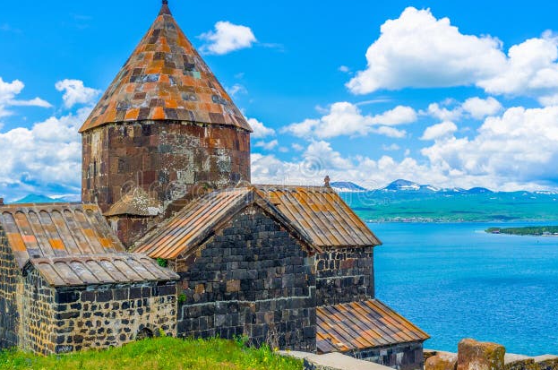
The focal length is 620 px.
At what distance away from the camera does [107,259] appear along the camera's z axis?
36.0 ft

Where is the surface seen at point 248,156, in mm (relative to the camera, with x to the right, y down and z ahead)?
(-736, -690, 14939)

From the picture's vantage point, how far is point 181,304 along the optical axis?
11.1m

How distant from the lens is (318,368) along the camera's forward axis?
8.04m

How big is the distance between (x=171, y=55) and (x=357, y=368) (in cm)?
942

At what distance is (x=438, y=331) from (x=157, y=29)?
31.9m

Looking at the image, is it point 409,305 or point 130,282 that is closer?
point 130,282

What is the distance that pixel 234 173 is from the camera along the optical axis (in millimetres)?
14336

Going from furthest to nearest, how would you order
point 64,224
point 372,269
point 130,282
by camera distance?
point 372,269
point 64,224
point 130,282

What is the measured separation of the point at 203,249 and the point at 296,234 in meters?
2.04

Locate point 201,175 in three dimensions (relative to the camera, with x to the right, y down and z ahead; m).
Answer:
(-1.72, -0.22, 13.83)

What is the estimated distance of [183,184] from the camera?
44.6 ft

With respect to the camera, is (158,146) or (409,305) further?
(409,305)

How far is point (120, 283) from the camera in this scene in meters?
10.3

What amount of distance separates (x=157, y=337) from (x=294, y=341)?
298 centimetres

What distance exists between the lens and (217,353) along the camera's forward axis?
9.52m

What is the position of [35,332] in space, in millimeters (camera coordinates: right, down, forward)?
(-4145, 2515, 10439)

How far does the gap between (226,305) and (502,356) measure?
4.98m

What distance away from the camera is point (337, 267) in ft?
51.0

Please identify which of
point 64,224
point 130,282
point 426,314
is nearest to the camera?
point 130,282

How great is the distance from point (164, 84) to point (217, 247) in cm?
446

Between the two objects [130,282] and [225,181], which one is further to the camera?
[225,181]

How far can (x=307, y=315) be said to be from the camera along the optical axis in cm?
1258
